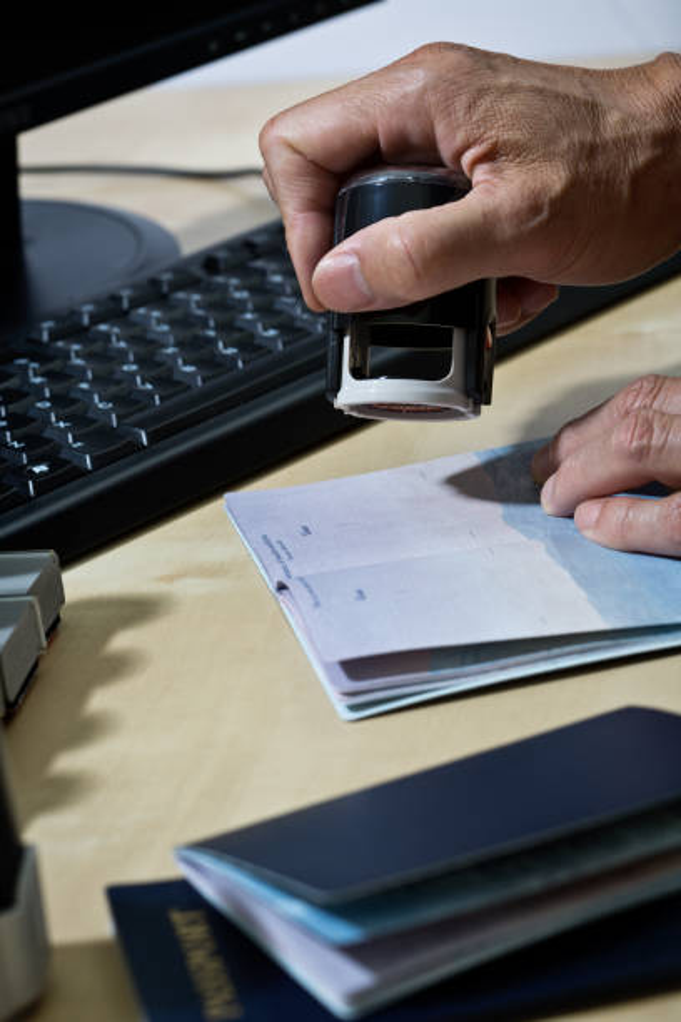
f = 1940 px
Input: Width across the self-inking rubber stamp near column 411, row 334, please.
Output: Around 5.3 cm, I'd say.
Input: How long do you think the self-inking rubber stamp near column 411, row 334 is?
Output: 8.0 cm or so.
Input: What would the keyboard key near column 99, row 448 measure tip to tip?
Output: 2.4 cm, roughly.
